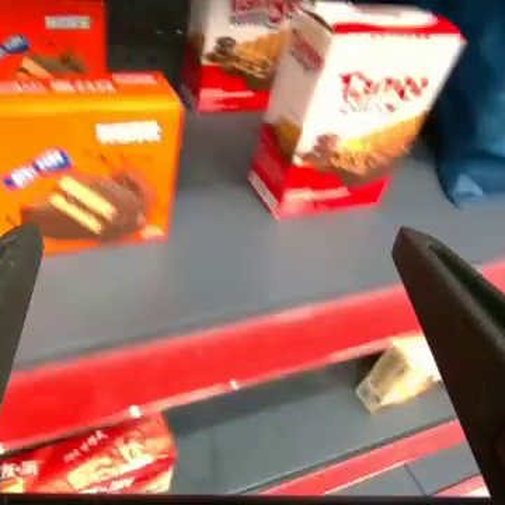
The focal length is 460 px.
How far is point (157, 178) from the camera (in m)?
0.289
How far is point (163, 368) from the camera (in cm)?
26.5
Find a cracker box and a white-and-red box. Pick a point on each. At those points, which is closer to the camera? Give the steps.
Cracker box: at (369, 56), depth ≈ 28.1 cm
White-and-red box: at (239, 32), depth ≈ 43.3 cm
Comparison: 28.1 < 43.3
Closer to the camera: cracker box
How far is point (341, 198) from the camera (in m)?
0.362
